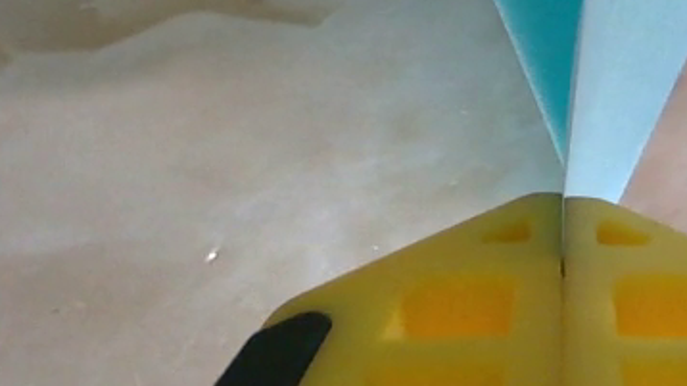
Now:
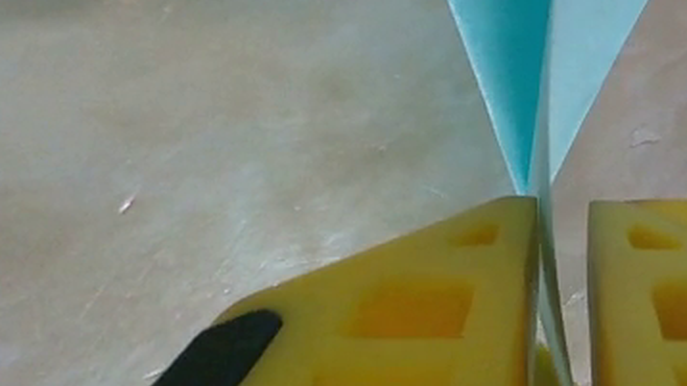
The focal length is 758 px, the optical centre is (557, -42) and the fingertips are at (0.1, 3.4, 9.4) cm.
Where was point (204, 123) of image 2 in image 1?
[281, 172]
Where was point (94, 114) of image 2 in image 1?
[177, 170]
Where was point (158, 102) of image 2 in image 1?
[235, 154]
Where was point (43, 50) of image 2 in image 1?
[126, 113]
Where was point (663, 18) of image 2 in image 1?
out of view
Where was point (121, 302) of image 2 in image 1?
[214, 349]
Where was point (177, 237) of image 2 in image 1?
[262, 283]
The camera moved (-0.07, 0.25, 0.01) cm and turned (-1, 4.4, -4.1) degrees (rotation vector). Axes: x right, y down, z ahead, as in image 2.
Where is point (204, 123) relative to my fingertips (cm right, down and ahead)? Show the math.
Same point in image 1: (281, 172)
Lens distortion: small, but the shift is too small to rely on once the turn is undone
Estimated depth: about 10.8 cm
Right of the camera = (x - centre x) * depth / focal length = (204 - 557) * 10.8 / 758 = -5.0 cm
Down from the camera = (y - centre y) * depth / focal length = (123 - (-42)) * 10.8 / 758 = 2.4 cm
From the fingertips = (right, down, depth) - fingertips = (-5.0, 2.4, 10.8) - (0.1, 3.4, 9.4) = (-5.1, -1.0, 1.4) cm
Between the fingers? no
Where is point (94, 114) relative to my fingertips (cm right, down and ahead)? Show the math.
Same point in image 1: (177, 170)
Lens distortion: small
With the camera's turn undone = (177, 170) rotated by (1, -4.4, 4.1) degrees = (89, 134)
Parallax in y = 134 - 114 = 20 px
Pixels from centre = 134 - (-42) = 176 px
Depth = (focal length * move down - pixels from centre * move ahead) / parallax = (758 * 0.25 - 176 * 0.01) / 20 = (189.5 - 1.76) / 20 = 187.74 / 20 = 9.4 cm
Right of the camera = (x - centre x) * depth / focal length = (94 - 557) * 9.4 / 758 = -5.7 cm
Down from the camera = (y - centre y) * depth / focal length = (114 - (-42)) * 9.4 / 758 = 1.9 cm
From the fingertips = (right, down, depth) - fingertips = (-5.7, 1.9, 9.4) - (0.1, 3.4, 9.4) = (-5.8, -1.5, 0.0) cm
Between the fingers? no
